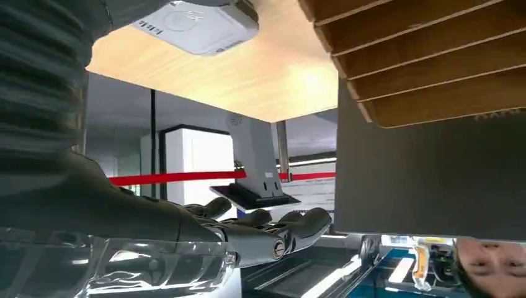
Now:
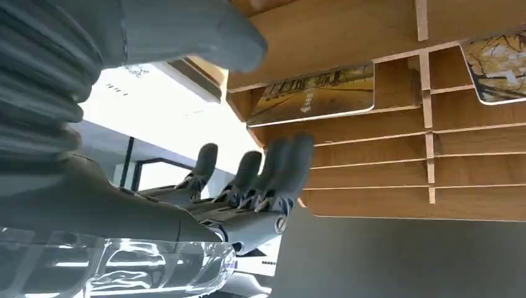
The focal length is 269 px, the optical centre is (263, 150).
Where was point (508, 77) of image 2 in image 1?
out of view
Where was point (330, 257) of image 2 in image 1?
[393, 176]
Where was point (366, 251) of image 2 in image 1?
[433, 165]
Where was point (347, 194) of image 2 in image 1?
[421, 97]
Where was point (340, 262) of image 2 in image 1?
[405, 180]
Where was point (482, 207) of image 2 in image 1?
out of view
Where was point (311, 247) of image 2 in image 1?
[370, 170]
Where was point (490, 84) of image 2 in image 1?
out of view
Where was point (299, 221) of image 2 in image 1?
[352, 147]
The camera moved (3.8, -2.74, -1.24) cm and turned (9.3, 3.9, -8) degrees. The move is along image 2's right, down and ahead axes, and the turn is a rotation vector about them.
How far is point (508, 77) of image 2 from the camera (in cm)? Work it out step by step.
Match in image 1: out of view, so can't triangulate
Estimated depth ≈ 8.6 cm
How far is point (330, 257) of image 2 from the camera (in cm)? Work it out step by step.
Match in image 1: (393, 176)
Lens distortion: small
Corrected for the turn = (393, 176) rotated by (-9.3, -3.9, 8) degrees = (367, 237)
Parallax in x = 367 - 330 = 37 px
Pixels from centre = 367 - 263 = 104 px
Depth = (focal length · move right - pixels from centre · move ahead) / parallax = (269 · 3.8 - 104 · (-1.24)) / 37 = (1022.2 - (-128.96)) / 37 = 1151.16 / 37 = 31.1 cm
